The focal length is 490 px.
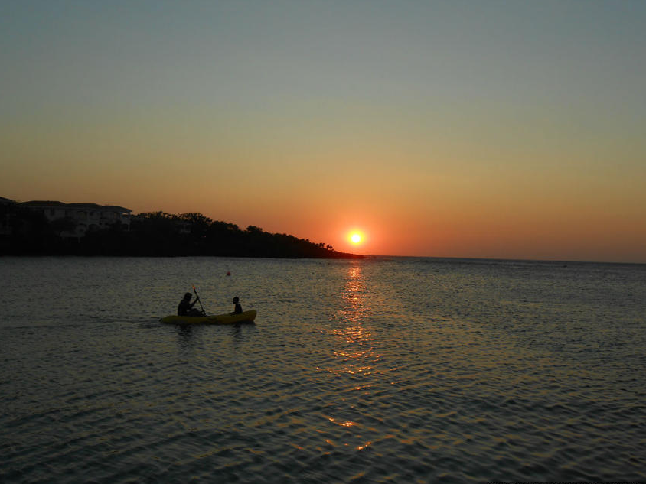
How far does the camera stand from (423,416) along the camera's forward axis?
14720mm

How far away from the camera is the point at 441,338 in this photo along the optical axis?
95.2 ft

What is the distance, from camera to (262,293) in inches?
2191

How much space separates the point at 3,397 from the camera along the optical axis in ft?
49.6

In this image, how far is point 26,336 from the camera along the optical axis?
25.1 meters

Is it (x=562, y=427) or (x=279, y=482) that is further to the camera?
(x=562, y=427)

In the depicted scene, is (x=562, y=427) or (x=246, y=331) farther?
(x=246, y=331)

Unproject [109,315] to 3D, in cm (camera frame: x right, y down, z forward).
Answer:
(-1458, 504, 3363)

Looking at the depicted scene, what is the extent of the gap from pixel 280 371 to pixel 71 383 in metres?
7.46

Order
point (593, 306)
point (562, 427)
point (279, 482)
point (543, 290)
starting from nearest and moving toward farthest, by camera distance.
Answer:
point (279, 482), point (562, 427), point (593, 306), point (543, 290)

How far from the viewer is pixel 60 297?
42819mm

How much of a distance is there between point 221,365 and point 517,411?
1152cm

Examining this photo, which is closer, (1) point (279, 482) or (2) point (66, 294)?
(1) point (279, 482)

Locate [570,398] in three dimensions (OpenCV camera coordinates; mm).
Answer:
(8594, 5456, 17276)

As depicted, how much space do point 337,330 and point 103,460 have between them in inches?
812

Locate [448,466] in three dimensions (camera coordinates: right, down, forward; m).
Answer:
(2.89, 5.18, 11.46)

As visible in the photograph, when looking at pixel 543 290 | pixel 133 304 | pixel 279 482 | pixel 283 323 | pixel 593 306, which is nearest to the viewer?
pixel 279 482

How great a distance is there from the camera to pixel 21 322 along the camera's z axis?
2911cm

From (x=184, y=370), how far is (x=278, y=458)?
9.00 m

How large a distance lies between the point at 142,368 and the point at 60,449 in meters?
7.99

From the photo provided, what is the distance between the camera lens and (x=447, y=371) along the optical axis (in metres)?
20.5

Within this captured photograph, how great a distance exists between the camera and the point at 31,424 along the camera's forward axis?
13037 mm

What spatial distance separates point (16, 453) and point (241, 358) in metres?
11.0
